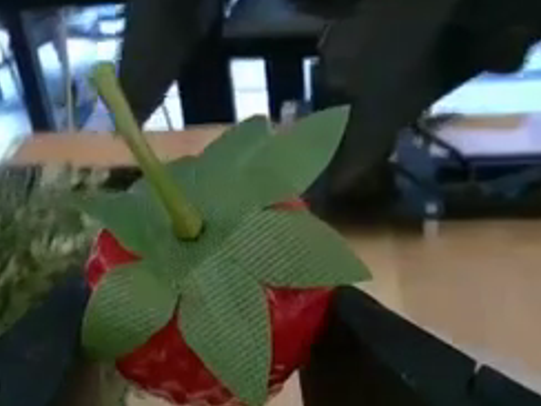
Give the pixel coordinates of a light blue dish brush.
not in the image
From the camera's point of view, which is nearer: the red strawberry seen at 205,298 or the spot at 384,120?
red strawberry seen at 205,298
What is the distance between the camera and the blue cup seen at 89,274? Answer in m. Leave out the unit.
not in the image
